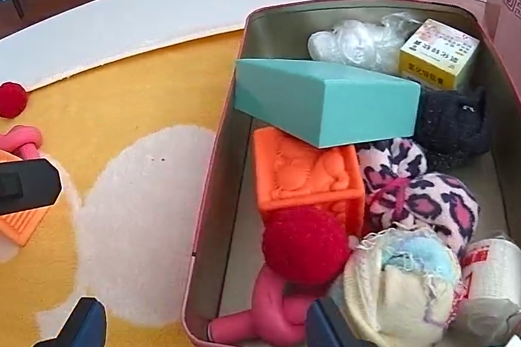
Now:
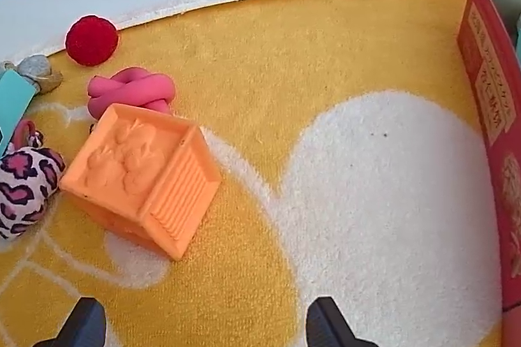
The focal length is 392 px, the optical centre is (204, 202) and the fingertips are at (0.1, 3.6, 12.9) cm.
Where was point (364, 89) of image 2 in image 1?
[161, 126]
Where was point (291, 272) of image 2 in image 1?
[77, 254]
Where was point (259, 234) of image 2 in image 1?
[66, 230]
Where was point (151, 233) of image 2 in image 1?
[4, 231]
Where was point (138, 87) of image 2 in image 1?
[13, 137]
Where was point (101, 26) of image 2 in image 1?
[12, 90]
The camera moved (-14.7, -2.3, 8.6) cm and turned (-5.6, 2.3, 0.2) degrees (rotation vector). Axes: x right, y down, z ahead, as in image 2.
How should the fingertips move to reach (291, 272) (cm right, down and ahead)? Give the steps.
Match in image 1: (77, 254)
Lens distortion: small
With the camera's turn undone = (77, 254) rotated by (5.6, -2.3, -0.2) degrees = (61, 216)
Disparity in x = 61 − 291 = -230 px
Pixels from centre = 61 − 204 = -143 px
Depth = (focal length × move right − pixels from centre × move ahead) ÷ disparity = (392 × (-14.7) − (-143) × 8.6) ÷ (-230) = (-5762.4 − (-1229.8)) ÷ (-230) = -4532.6 ÷ (-230) = 19.7 cm
Right of the camera ≈ 4.5 cm
Down from the camera ≈ 3.6 cm
Offset = (right, down, depth) − fingertips = (4.5, 3.6, 19.7) − (0.1, 3.6, 12.9) = (4.4, 0.0, 6.8) cm
Between the fingers? no
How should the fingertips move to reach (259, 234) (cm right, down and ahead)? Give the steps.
Match in image 1: (66, 230)
Lens distortion: small
With the camera's turn undone = (66, 230) rotated by (5.6, -2.3, -0.2) degrees = (48, 192)
Disparity in x = 48 − 259 = -211 px
Pixels from centre = 48 − 204 = -156 px
Depth = (focal length × move right − pixels from centre × move ahead) ÷ disparity = (392 × (-14.7) − (-156) × 8.6) ÷ (-211) = (-5762.4 − (-1341.6)) ÷ (-211) = -4420.8 ÷ (-211) = 21.0 cm
Right of the camera = (x − centre x) × depth ÷ focal length = (259 − 204) × 21.0 ÷ 392 = 2.9 cm
Down from the camera = (y − centre y) × depth ÷ focal length = (234 − 202) × 21.0 ÷ 392 = 1.7 cm
Offset = (right, down, depth) − fingertips = (2.9, 1.7, 21.0) − (0.1, 3.6, 12.9) = (2.8, -1.9, 8.1) cm
Between the fingers? no
